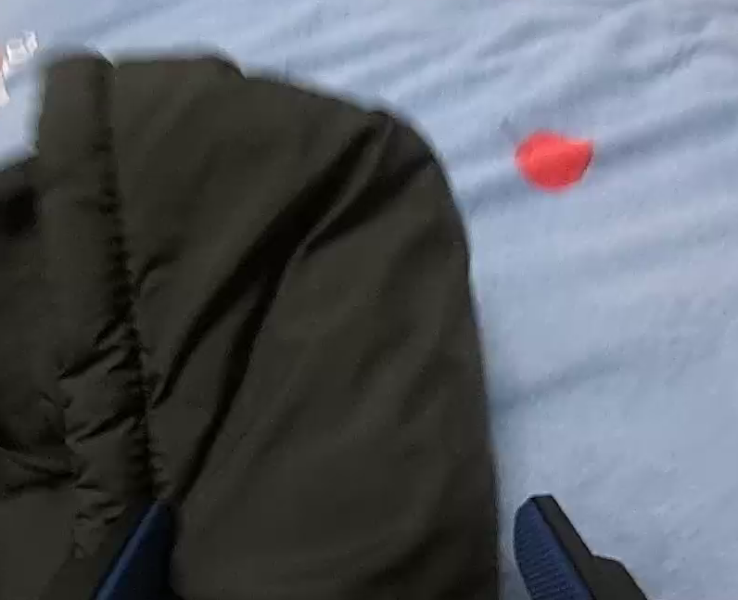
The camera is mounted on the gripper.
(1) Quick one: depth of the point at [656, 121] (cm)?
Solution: about 27.2 centimeters
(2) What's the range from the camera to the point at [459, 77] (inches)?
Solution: about 12.7 inches
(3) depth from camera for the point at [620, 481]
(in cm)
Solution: about 16.5 centimeters
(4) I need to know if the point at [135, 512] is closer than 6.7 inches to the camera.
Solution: yes
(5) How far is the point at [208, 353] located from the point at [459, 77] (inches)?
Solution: about 10.7 inches
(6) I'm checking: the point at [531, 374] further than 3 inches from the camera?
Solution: yes
